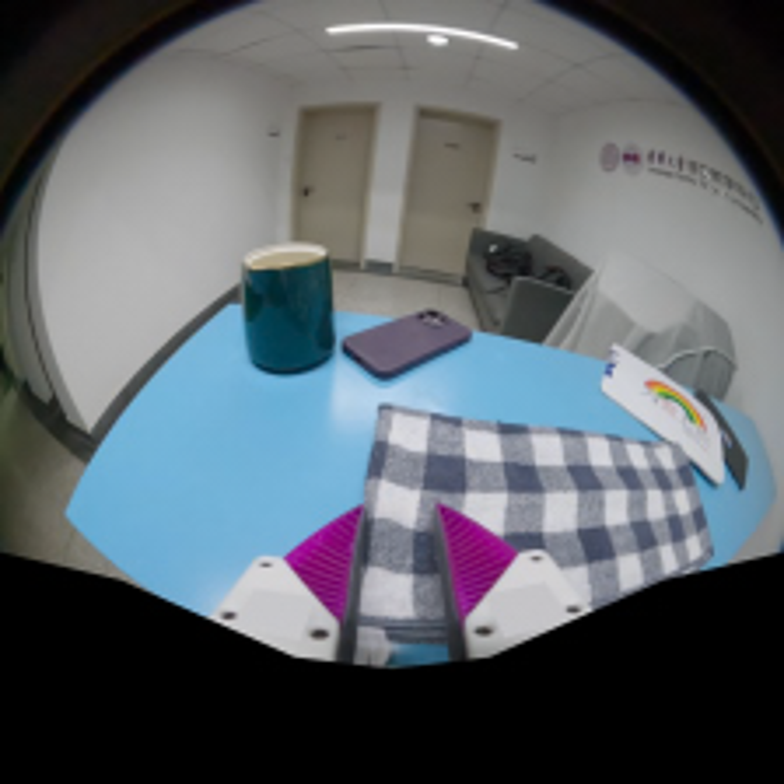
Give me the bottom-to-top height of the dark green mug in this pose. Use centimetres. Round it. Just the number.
12

